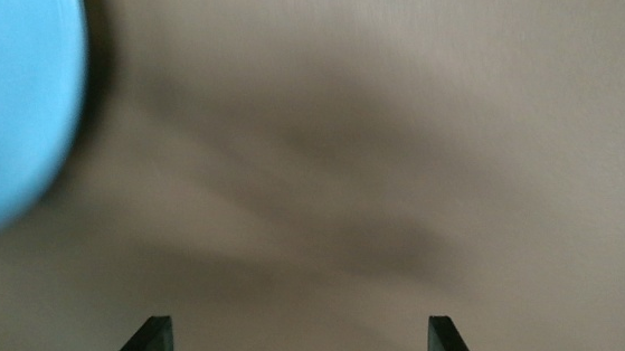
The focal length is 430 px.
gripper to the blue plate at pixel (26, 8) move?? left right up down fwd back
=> 11.2 cm to the left, 12.3 cm up and 2.0 cm forward from the fingertips.
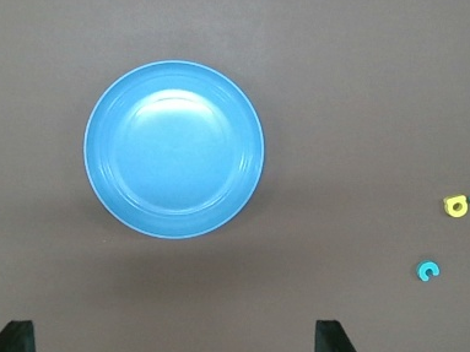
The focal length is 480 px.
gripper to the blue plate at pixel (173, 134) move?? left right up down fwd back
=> 2.7 cm to the left, 4.8 cm up and 38.2 cm forward from the fingertips.
